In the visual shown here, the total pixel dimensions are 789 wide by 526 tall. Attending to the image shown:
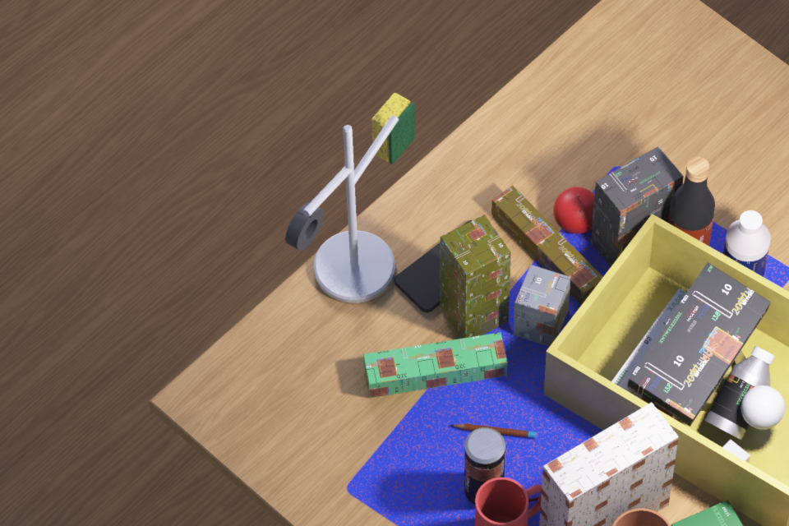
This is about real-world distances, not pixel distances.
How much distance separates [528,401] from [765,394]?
33.2cm

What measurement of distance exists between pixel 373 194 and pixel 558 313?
1002 millimetres

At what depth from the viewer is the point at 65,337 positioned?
487.8 cm

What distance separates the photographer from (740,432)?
3.992 metres

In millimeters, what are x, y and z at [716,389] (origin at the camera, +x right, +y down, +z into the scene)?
(437, 172, 4071)

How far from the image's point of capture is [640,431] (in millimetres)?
3822

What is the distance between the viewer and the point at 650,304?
4142mm

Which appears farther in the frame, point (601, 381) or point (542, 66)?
point (542, 66)

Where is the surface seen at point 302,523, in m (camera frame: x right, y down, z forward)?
(-0.123, 0.346, 3.980)

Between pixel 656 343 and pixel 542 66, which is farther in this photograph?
pixel 542 66

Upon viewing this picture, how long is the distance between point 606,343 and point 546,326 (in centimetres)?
9.8

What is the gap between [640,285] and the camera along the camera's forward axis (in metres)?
4.157

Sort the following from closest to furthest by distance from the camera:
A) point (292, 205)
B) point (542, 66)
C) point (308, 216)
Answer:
point (308, 216) → point (542, 66) → point (292, 205)

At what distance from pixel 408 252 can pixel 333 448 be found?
323mm

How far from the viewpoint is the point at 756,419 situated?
12.921ft

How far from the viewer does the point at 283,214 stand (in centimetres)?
499.3

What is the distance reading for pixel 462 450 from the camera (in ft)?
13.229

